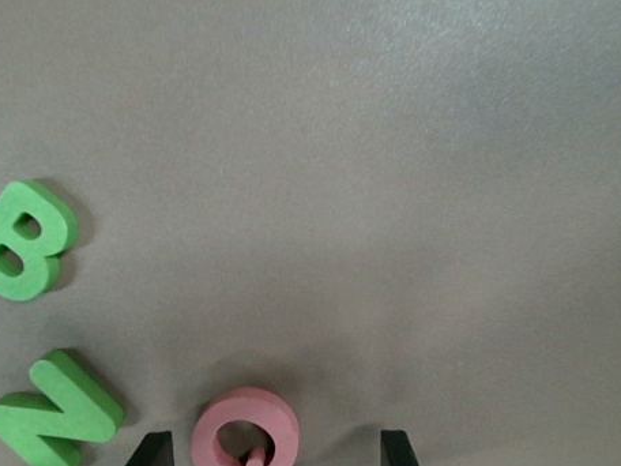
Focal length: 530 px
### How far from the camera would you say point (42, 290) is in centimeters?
15.2 centimetres

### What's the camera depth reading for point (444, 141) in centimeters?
15.5 centimetres

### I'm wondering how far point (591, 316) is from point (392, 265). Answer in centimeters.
6.4 centimetres

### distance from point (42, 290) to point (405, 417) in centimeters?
11.6 centimetres

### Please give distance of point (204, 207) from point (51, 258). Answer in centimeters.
4.7 centimetres

